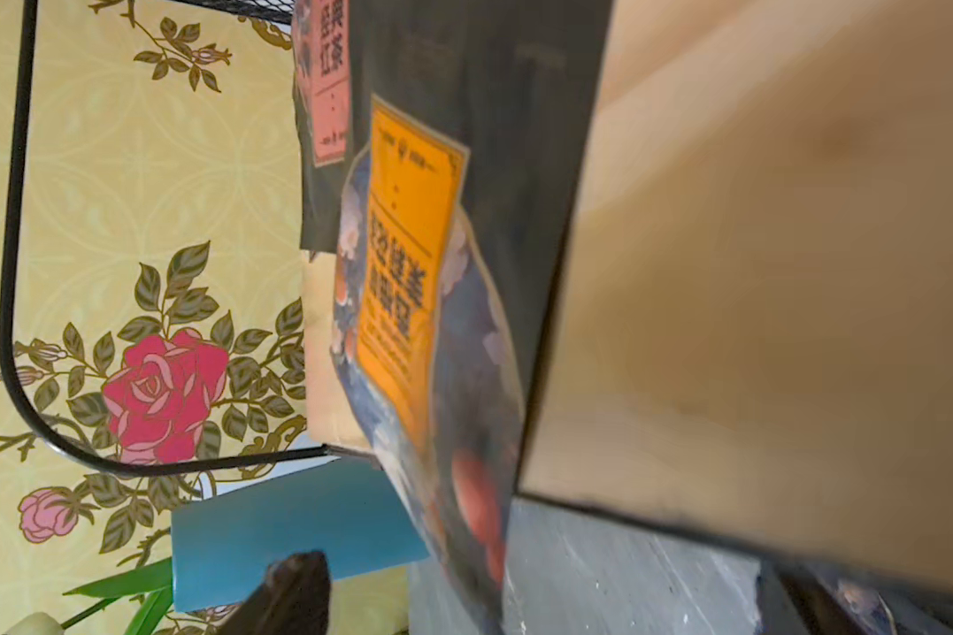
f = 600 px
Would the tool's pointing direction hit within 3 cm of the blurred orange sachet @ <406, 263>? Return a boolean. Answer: False
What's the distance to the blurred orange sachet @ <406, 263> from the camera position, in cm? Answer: 9.3
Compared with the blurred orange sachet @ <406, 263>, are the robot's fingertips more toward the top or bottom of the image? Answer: Bottom
